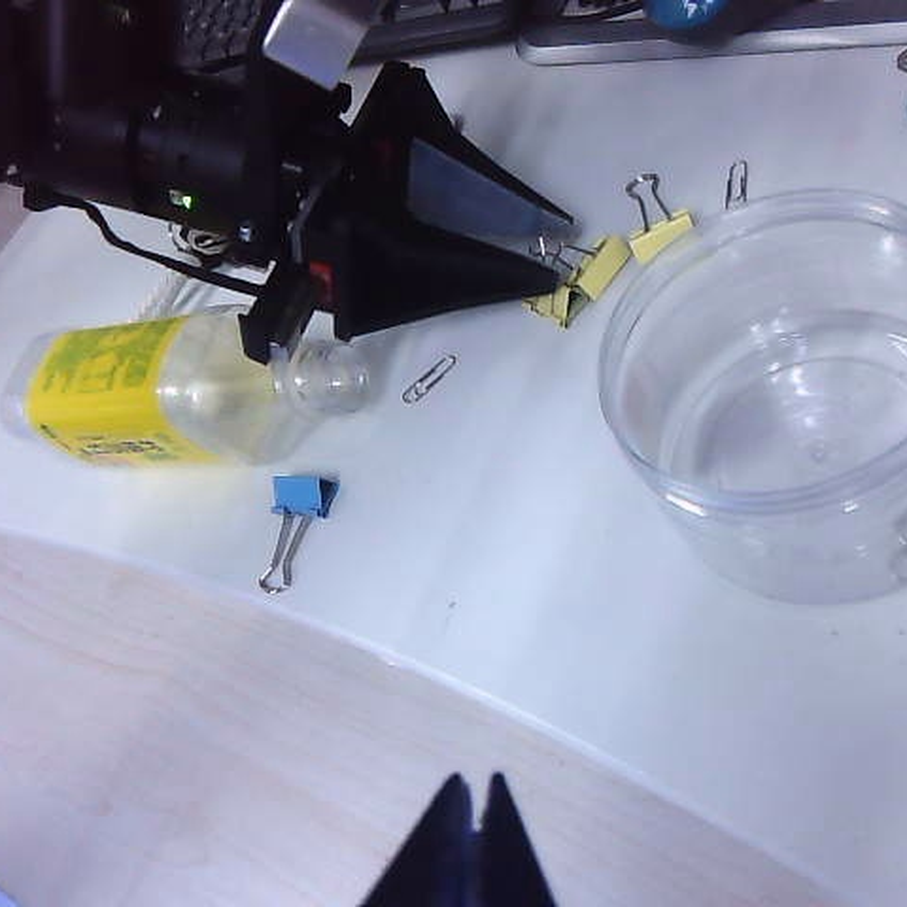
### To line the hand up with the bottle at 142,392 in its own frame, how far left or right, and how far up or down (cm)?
To line the gripper up with the bottle at 142,392 in its own frame, it should move 16.5 centimetres to the left and 8.0 centimetres down.

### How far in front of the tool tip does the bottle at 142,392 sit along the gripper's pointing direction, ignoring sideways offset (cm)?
24.3 centimetres or so.

